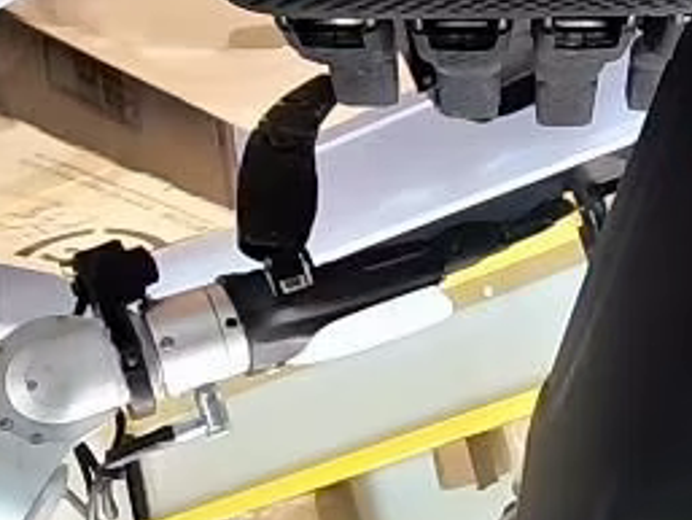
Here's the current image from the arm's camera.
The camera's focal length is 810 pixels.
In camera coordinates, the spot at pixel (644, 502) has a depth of 6.4 cm.
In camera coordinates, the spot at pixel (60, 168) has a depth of 47.8 cm.
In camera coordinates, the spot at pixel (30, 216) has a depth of 52.3 cm.
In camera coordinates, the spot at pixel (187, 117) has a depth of 55.8 cm.
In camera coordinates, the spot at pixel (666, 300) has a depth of 5.7 cm.
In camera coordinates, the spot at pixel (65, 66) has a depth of 47.1 cm.
